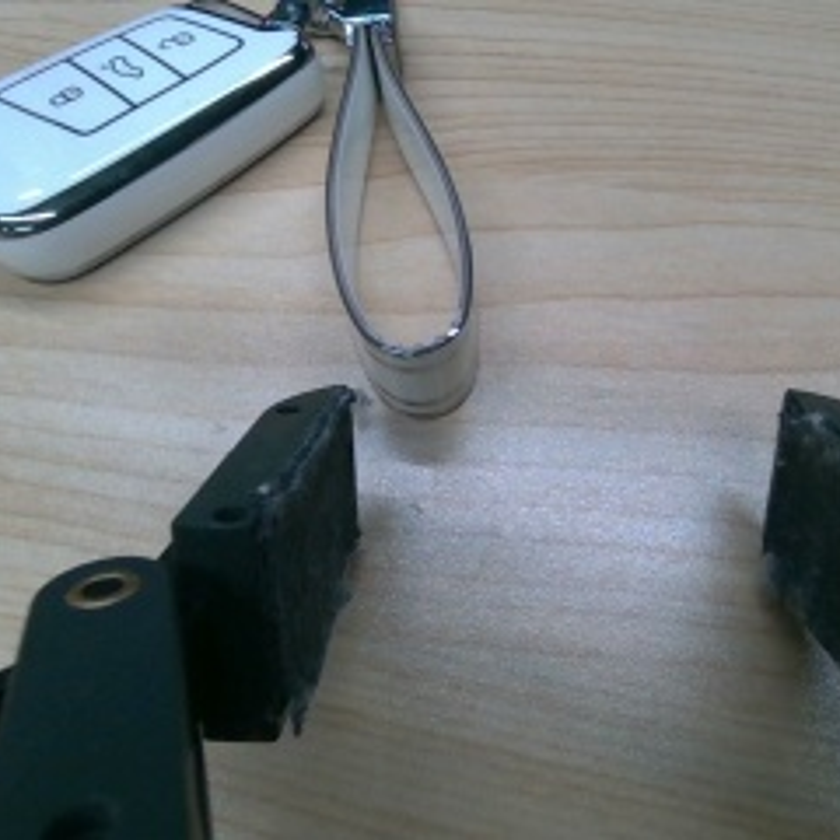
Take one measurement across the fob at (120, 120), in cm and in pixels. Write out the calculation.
Physical size ≈ 3.5 cm
Endpoints: (77, 48), (176, 213)
Size in the image = √((176 - 77)² + (213 - 48)²) = 192 px
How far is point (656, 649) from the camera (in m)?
0.101
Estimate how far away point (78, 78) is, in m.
0.131
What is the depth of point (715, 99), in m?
0.154
